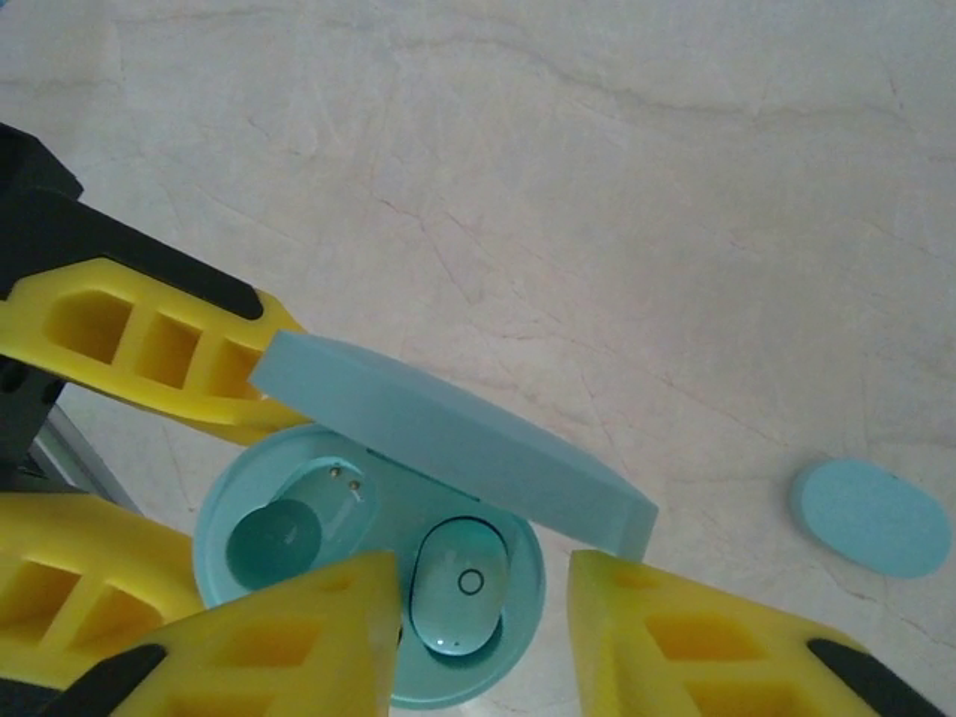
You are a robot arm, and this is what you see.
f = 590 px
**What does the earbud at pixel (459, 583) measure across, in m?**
0.015 m

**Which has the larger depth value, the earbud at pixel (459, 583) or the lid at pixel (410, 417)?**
the earbud

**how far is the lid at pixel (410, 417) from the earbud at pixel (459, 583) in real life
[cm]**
4.1 cm

